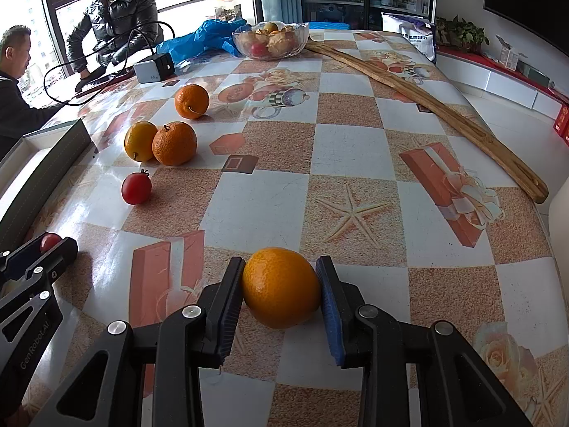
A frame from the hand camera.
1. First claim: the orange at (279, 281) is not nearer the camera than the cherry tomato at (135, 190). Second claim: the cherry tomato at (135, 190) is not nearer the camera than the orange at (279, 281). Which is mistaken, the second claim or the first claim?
The first claim.
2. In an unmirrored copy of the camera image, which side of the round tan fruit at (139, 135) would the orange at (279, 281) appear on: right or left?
Right.
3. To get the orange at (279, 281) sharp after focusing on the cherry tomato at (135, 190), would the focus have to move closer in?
Yes.
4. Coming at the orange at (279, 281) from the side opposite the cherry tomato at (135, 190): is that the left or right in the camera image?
Right.
